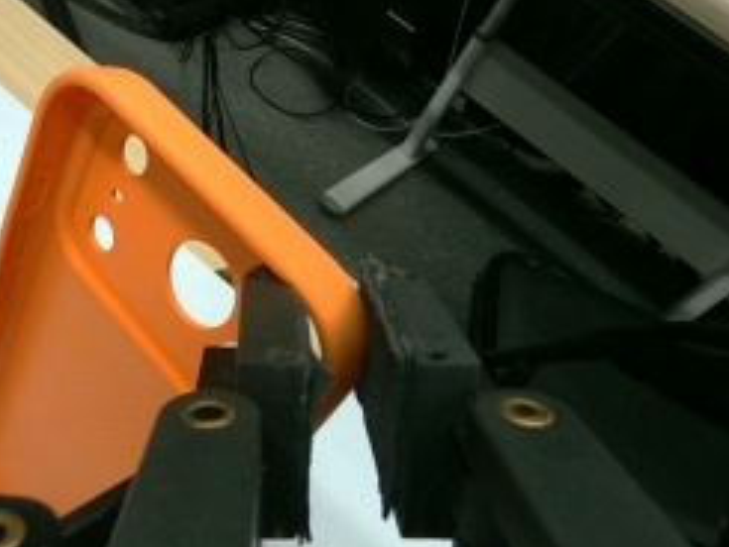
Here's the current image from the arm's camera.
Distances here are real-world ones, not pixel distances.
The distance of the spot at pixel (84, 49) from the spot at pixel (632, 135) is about 1.31 m.
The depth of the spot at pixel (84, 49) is 1.50 m.
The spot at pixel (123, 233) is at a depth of 0.10 m.
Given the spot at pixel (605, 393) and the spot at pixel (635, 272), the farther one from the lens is the spot at pixel (635, 272).
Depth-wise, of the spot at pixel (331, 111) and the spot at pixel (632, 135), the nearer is the spot at pixel (632, 135).
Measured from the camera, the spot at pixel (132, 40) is 1.62 m away.
